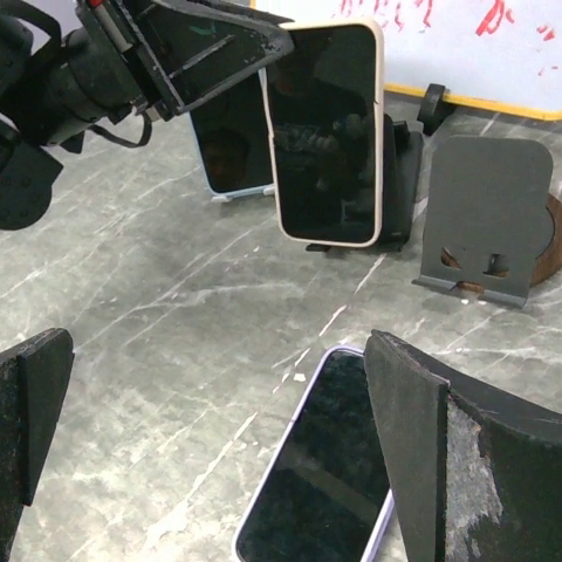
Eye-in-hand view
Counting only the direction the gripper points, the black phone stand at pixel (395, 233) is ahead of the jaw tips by 183 mm.
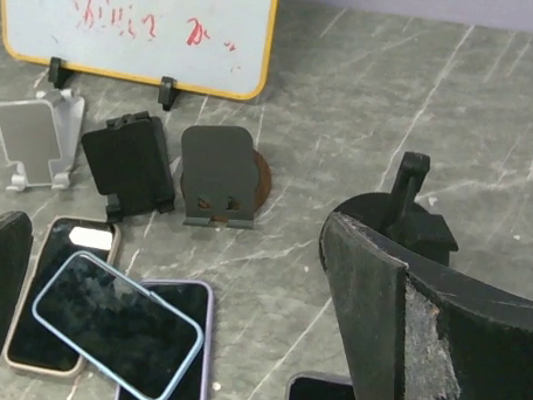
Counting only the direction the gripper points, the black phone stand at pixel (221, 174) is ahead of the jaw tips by 222 mm.
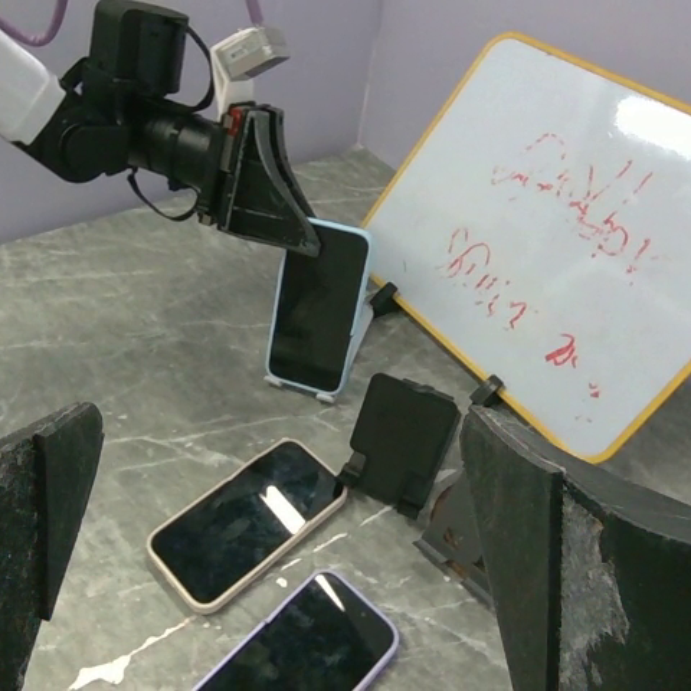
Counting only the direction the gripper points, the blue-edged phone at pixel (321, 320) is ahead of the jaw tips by 291 mm.
